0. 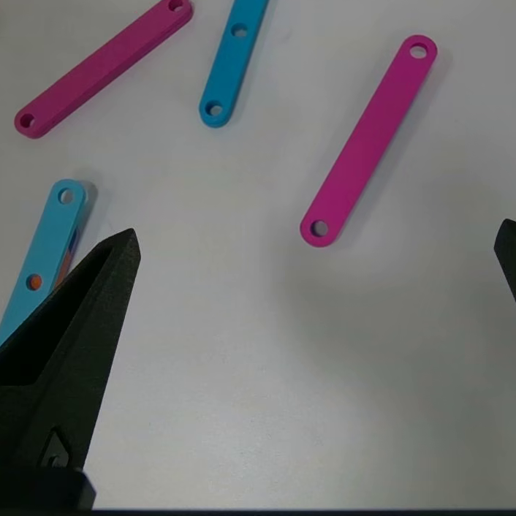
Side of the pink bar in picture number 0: right.
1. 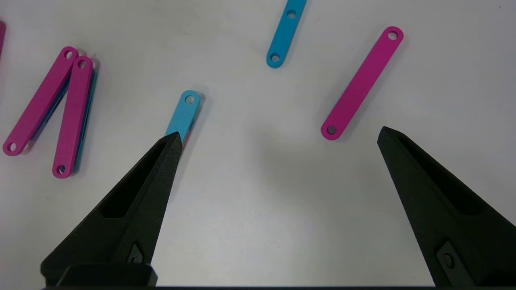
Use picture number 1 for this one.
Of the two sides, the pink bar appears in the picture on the left.
